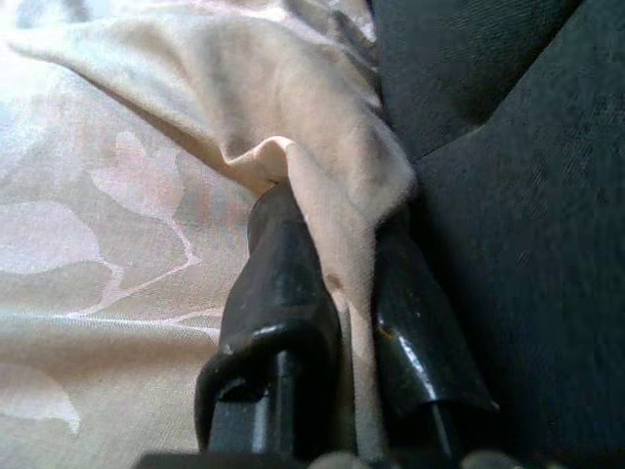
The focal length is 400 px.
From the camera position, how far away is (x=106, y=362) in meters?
0.08

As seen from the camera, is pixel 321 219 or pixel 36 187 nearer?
pixel 321 219

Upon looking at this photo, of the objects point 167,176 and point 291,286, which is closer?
point 291,286

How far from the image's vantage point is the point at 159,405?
0.07 m

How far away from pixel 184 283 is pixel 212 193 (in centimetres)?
2.2

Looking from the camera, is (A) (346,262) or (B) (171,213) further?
(B) (171,213)

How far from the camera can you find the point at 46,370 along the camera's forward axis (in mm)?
76

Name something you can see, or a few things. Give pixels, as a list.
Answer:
- dark upholstery (518, 195)

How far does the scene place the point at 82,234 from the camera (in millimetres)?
92

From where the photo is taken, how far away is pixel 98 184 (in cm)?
9.6

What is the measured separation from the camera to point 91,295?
0.09 metres

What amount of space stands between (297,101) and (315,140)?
0.01m

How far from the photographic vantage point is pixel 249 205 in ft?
0.29

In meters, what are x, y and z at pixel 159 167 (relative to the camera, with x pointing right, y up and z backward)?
(-0.037, 0.015, -0.096)

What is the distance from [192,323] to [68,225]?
4.0 centimetres

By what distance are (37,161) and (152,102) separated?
3.3 cm

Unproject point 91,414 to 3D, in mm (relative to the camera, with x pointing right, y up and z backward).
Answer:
(-42, -35, -74)

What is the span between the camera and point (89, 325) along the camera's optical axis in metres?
0.08
